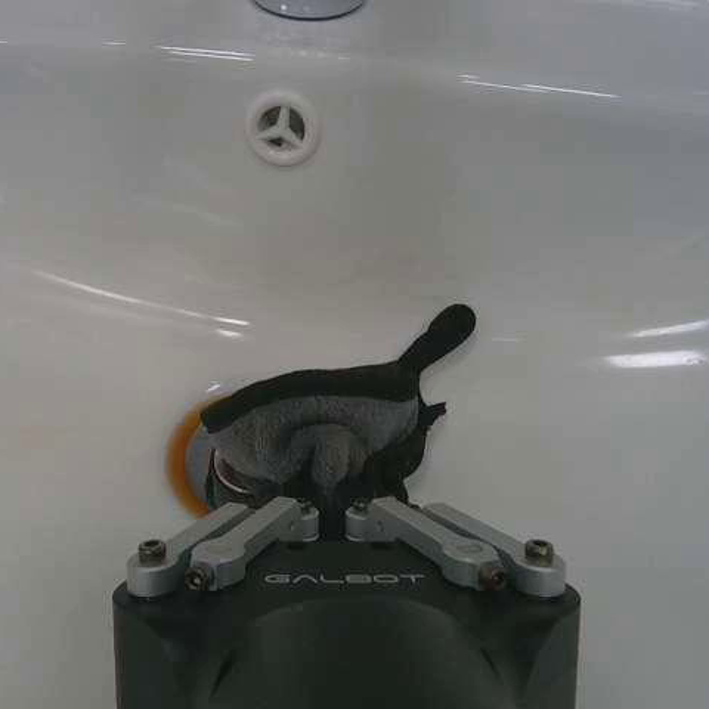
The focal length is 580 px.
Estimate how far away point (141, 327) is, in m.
0.27
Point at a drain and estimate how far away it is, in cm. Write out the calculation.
Location: (281, 117)
Opposite edges: (282, 92), (282, 166)
Size in pixels = 166 - 92 = 74 px
Real size: about 2.7 cm
Depth = focal length * real size / size in pixels = 580 * 2.7 / 74 = 21.2 cm
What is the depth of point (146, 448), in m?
0.25
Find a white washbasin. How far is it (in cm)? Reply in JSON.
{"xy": [71, 257], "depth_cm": 26.6}
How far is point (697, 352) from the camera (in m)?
0.24
